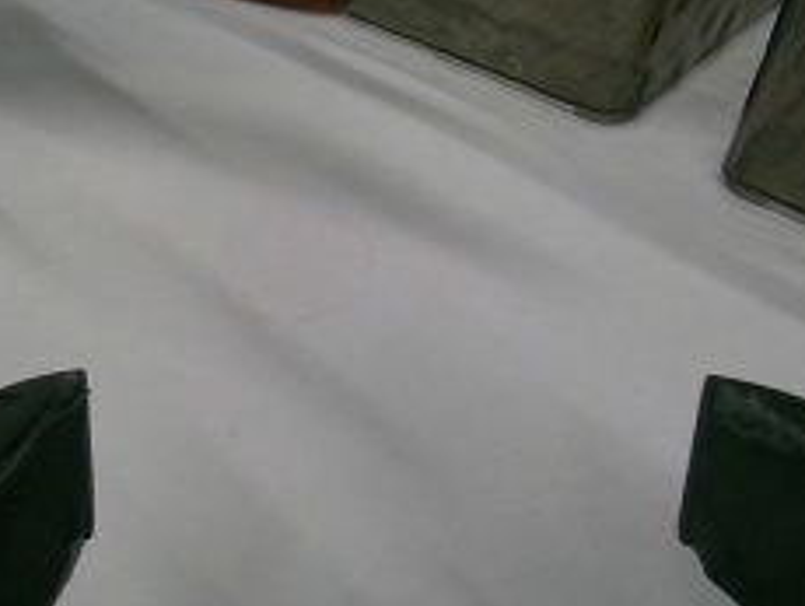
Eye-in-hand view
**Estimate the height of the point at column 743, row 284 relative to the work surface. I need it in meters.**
0.000 metres.

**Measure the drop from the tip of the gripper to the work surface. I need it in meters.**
0.037 metres.

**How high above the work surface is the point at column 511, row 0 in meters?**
0.025 metres.

